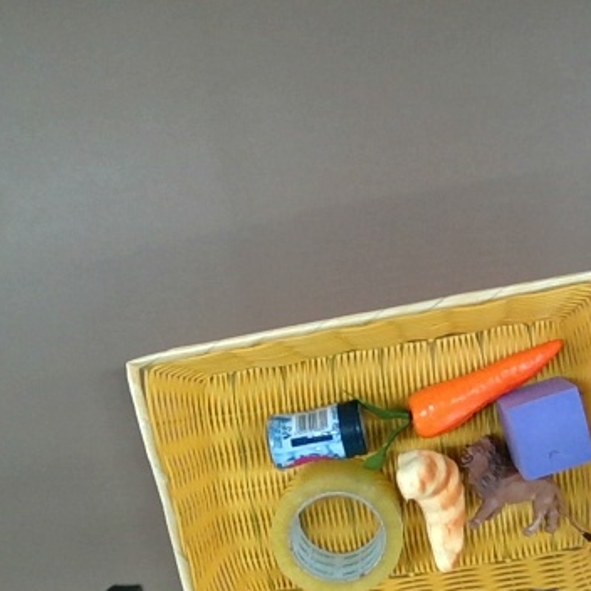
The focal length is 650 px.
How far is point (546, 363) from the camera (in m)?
0.547
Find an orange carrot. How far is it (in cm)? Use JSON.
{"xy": [442, 407], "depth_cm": 53.6}
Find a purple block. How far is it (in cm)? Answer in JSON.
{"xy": [543, 417], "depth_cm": 51.9}
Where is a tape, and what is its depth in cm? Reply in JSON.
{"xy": [323, 571], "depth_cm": 56.3}
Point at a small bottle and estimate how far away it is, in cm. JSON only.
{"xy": [326, 432], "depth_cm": 53.3}
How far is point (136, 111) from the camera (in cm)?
53.2
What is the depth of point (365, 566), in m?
0.561
